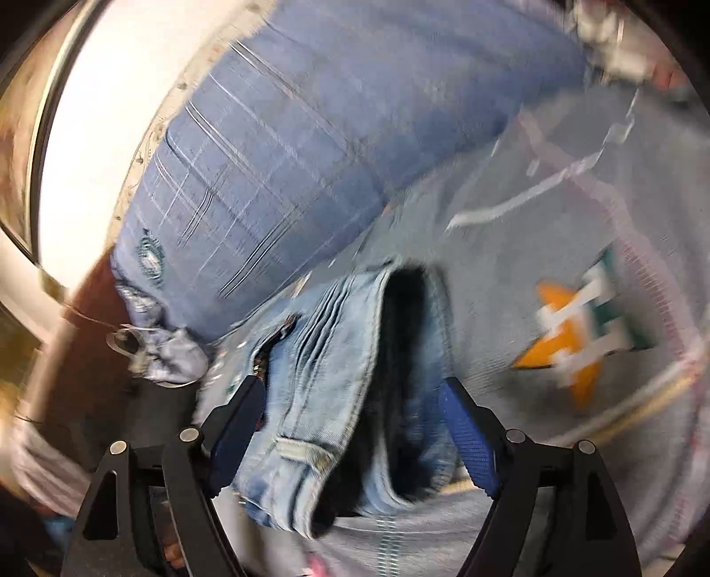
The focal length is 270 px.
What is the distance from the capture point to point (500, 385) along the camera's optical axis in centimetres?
15.0

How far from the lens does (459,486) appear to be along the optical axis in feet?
0.433

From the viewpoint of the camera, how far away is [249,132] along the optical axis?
1.030 feet

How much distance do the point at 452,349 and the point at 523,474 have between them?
0.454ft

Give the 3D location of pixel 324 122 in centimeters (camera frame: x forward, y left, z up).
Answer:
(30.6, 3.8, 24.4)

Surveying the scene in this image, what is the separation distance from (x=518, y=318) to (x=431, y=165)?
0.940 ft

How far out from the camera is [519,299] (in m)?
0.168

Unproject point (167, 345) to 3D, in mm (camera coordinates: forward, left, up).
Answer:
(588, 482, -108)

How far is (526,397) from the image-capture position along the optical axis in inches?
5.28

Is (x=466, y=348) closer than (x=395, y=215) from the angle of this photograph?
Yes

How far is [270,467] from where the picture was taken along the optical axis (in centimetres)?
16.0

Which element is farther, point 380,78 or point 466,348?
point 380,78

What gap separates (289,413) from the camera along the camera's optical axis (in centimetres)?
18.1

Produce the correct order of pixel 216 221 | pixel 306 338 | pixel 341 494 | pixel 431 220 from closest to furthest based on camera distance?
pixel 341 494
pixel 306 338
pixel 431 220
pixel 216 221

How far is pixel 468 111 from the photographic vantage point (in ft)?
0.873

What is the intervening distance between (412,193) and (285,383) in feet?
1.035

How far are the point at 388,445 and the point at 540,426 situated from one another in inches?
3.71
